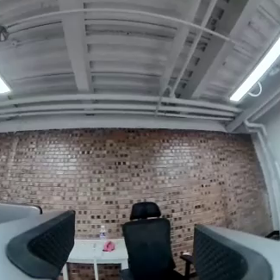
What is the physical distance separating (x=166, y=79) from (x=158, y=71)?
0.303 metres

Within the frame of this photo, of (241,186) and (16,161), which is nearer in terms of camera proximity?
(16,161)

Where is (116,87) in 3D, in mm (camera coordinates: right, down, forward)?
(-360, -836, 1979)

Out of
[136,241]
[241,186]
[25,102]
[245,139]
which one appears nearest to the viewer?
[136,241]

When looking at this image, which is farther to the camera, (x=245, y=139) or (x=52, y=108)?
(x=245, y=139)

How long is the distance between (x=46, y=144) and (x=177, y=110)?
204.0 cm

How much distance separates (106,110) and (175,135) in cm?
116.8

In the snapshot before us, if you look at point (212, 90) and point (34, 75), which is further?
point (212, 90)

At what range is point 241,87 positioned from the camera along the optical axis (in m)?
1.365

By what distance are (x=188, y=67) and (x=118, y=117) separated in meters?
1.331

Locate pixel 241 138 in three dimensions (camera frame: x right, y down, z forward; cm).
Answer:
(221.4, -7.7, 245.2)

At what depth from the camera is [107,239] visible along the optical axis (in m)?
1.248

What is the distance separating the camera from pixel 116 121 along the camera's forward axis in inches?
81.18

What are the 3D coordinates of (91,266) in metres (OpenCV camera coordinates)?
(-0.575, 1.500, 1.067)

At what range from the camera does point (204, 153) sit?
207.0 cm

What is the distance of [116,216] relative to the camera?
1420mm

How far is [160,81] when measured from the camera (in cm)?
190.6

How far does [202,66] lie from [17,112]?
2800mm

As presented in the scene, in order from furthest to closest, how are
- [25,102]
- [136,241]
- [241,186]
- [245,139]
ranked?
[245,139], [241,186], [25,102], [136,241]

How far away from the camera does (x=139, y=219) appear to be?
1205mm

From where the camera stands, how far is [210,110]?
2043 mm

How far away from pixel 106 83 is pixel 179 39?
1184 millimetres

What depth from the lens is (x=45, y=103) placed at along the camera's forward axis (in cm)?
170.4
